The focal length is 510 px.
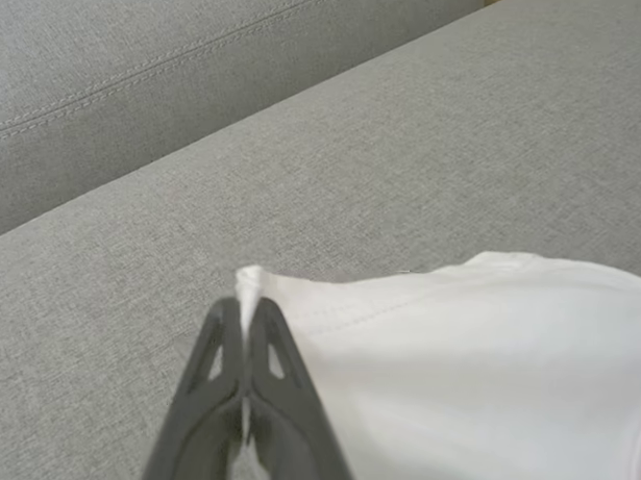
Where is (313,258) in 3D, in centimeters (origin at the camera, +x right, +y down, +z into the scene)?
(-0.3, 0.7, 20.0)

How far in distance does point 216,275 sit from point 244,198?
46mm

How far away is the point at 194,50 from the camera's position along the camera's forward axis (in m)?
0.371

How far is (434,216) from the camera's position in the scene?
0.214 m

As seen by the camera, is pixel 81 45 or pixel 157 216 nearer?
pixel 157 216

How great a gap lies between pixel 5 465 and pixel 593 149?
0.856ft

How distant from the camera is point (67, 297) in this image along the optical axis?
0.192 m

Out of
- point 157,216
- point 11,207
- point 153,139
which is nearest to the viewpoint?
point 157,216

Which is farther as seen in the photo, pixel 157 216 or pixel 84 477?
pixel 157 216

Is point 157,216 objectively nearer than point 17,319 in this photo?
No

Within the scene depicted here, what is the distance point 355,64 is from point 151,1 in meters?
0.176

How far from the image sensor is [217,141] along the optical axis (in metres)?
0.273

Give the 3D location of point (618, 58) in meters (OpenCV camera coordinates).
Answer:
(0.152, -0.093, 0.287)

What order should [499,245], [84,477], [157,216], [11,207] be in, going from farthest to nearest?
[11,207] → [157,216] → [499,245] → [84,477]

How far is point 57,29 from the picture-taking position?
1.131 feet

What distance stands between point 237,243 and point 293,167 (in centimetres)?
5.4

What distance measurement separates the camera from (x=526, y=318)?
161mm

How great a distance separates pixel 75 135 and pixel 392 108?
21.2 centimetres

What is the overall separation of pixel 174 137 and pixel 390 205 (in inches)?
8.50

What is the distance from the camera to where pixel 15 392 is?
16.4 cm

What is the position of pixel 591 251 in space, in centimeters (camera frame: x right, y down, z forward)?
(9.8, 0.5, 20.2)

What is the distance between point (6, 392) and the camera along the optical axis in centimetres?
16.4

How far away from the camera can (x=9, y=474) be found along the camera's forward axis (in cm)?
14.5
